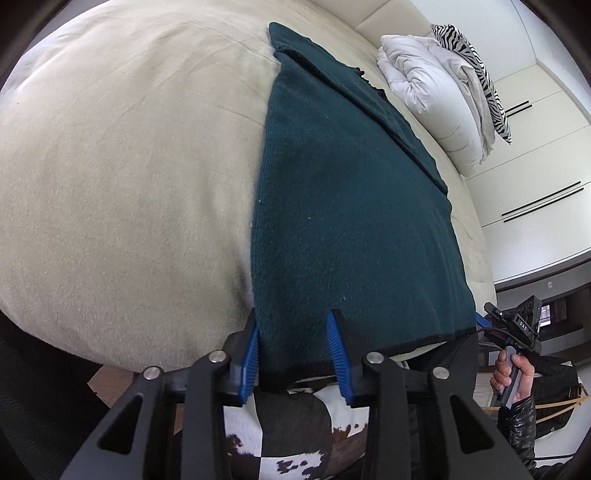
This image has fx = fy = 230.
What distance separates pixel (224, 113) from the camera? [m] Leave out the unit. 0.137
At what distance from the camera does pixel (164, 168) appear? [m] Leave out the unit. 0.103
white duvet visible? yes
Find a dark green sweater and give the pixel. (351, 221)
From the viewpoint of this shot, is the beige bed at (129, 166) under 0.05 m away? no
